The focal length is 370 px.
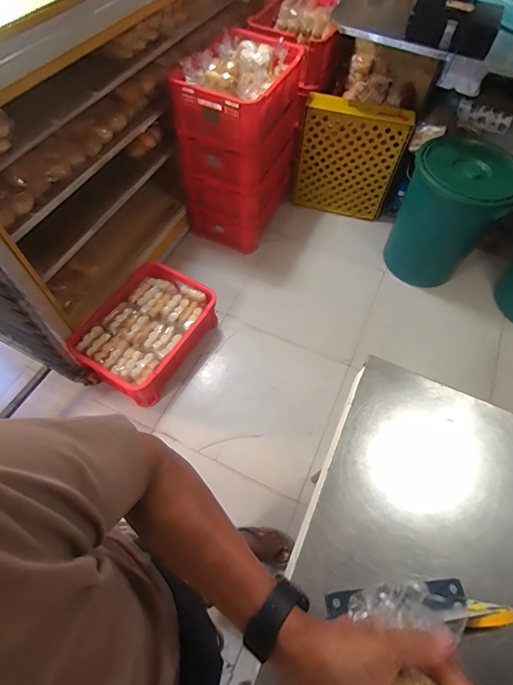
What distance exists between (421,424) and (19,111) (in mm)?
1202

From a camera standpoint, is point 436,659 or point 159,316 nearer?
point 436,659

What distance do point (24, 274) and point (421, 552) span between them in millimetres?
1280

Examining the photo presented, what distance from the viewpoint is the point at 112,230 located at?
1498 mm

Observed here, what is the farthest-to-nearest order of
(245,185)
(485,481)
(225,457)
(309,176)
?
1. (309,176)
2. (245,185)
3. (225,457)
4. (485,481)

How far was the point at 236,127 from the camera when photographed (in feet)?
4.33

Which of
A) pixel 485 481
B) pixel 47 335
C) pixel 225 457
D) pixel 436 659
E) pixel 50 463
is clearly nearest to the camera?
pixel 50 463

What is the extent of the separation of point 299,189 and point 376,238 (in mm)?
482

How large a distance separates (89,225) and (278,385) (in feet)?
3.09

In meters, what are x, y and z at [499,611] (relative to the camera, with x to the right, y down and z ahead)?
(0.307, 0.340, 0.458)

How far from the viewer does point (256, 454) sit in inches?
54.08

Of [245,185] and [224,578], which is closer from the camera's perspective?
[224,578]

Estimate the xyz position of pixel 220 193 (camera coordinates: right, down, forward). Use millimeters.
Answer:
(-154, -640, 1573)

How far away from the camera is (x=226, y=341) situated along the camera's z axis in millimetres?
1591

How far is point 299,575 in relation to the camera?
583mm

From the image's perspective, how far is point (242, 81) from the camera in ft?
4.46

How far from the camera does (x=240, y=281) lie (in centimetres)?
187.1

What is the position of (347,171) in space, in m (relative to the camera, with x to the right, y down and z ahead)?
(0.446, -0.833, 1.775)

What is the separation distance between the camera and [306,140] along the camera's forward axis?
66.65 inches

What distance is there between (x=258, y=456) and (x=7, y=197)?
1170 mm

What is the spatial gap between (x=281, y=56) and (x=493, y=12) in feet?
2.51

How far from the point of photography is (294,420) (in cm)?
142.9

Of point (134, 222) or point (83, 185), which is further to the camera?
point (134, 222)
